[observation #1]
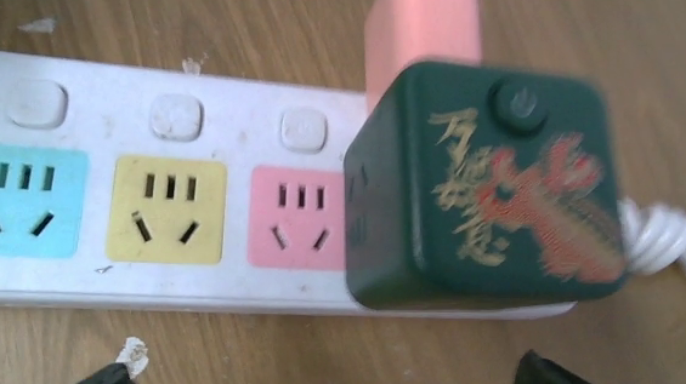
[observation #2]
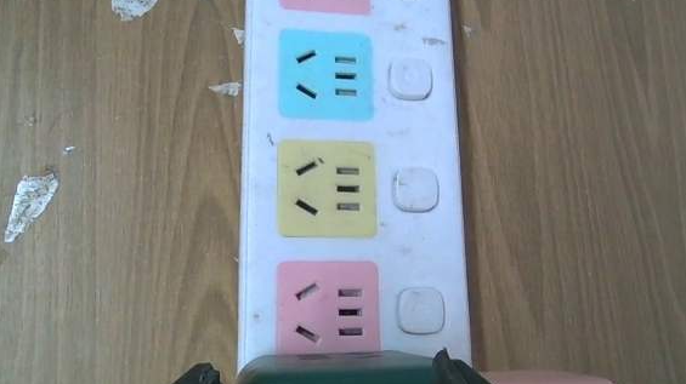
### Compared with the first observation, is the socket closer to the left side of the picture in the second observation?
no

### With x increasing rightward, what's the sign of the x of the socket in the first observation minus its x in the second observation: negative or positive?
negative

